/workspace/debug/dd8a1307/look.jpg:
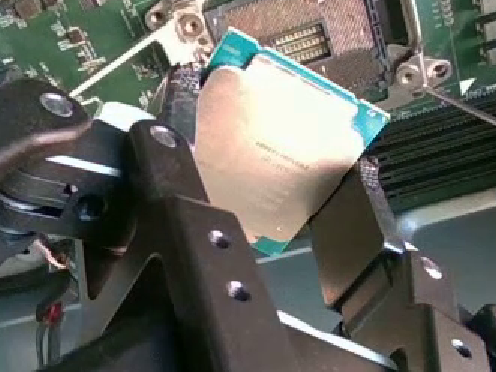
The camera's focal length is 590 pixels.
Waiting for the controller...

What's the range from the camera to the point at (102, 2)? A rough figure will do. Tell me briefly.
Roughly 21 centimeters from the viewpoint.
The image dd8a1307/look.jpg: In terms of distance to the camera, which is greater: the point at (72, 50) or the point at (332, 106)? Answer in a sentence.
The point at (72, 50) is more distant.
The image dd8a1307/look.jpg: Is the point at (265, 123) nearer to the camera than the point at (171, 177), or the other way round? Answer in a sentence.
The point at (171, 177) is closer to the camera.
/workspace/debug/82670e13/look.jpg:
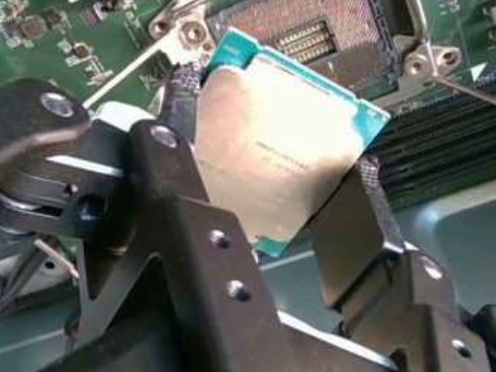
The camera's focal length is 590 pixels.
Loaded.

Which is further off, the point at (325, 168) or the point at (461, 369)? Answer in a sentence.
The farther one is the point at (325, 168).
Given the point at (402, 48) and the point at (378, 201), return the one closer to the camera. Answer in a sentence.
It looks like the point at (378, 201) is nearer.
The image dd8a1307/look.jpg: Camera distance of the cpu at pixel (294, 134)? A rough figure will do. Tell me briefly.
Approximately 15 centimeters.
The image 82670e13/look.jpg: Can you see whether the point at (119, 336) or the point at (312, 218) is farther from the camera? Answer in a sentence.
I think the point at (312, 218).
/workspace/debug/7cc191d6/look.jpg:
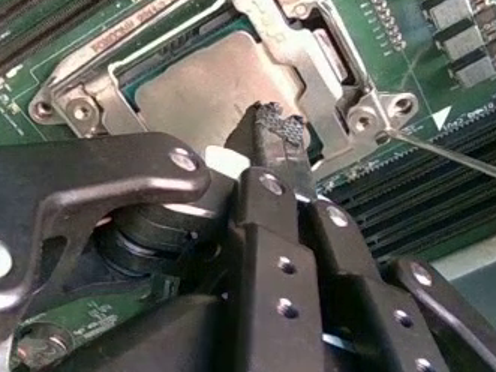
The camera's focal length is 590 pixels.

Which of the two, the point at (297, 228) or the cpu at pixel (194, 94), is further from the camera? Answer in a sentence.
The cpu at pixel (194, 94) is further away.
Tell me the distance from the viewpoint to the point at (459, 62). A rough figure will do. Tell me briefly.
Close to 17 centimeters.
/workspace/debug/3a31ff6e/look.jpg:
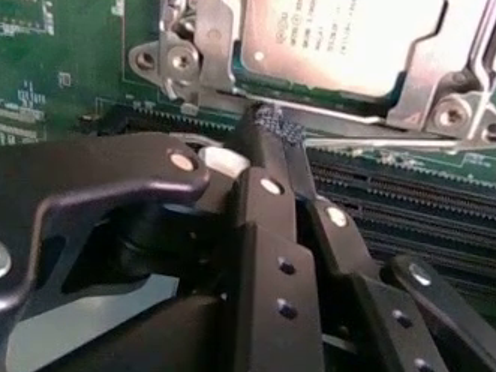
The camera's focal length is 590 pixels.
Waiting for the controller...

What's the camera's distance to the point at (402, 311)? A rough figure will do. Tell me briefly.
10 centimeters, roughly.
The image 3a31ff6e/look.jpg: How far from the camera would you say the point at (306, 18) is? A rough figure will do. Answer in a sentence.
I'd estimate 14 centimeters.
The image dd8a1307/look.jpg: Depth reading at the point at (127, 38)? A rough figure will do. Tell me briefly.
22 centimeters.
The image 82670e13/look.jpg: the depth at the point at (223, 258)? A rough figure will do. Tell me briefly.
8 centimeters from the camera.
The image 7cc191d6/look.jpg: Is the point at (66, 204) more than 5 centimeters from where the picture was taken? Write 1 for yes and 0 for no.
1
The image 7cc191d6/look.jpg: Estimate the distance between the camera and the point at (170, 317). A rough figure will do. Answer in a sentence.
The point at (170, 317) sits about 8 centimeters away.
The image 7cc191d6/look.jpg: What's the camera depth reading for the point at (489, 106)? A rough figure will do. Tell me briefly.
Approximately 18 centimeters.
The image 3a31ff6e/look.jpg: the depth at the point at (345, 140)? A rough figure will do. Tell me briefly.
Approximately 16 centimeters.
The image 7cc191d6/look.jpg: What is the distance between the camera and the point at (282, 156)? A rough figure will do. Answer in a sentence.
I'd say 14 centimeters.
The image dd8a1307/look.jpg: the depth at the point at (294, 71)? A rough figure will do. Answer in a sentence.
It's roughly 14 centimeters from the lens.
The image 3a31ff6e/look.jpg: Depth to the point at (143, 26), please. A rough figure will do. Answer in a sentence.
The depth is 16 centimeters.
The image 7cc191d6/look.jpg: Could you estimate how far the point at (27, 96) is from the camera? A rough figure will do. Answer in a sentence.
The camera is 18 centimeters from the point at (27, 96).
